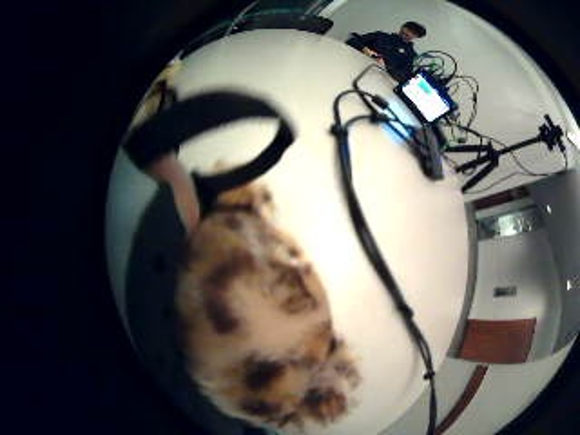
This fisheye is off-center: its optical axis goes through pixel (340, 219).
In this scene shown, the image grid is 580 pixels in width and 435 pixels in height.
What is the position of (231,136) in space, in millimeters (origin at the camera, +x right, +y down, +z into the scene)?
(-87, -66, 84)

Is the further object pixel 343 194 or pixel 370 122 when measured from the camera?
pixel 370 122

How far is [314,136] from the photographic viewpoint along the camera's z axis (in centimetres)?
12.4

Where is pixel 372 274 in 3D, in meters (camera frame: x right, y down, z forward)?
(0.029, 0.049, 0.124)

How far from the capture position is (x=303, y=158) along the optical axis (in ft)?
0.375

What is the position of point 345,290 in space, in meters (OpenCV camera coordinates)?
(0.004, 0.056, 0.108)

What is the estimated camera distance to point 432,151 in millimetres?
192

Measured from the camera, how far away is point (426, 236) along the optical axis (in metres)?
0.181

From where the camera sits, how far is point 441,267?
19.1 cm

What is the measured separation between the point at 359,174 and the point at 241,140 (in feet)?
0.365

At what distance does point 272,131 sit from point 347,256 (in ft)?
0.401

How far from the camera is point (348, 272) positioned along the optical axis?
113 millimetres

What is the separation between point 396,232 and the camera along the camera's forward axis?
5.89 inches

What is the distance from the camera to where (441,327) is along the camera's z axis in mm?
170

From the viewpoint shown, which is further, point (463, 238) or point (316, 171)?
point (463, 238)

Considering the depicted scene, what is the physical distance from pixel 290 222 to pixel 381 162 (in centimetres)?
12.6

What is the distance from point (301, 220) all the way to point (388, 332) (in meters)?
0.142

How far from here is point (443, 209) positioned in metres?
0.228

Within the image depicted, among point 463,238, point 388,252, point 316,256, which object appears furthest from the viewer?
point 463,238

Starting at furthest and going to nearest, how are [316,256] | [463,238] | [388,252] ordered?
[463,238]
[388,252]
[316,256]

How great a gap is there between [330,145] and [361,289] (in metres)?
0.132

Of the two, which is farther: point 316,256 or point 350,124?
point 350,124

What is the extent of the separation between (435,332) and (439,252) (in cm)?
14.0
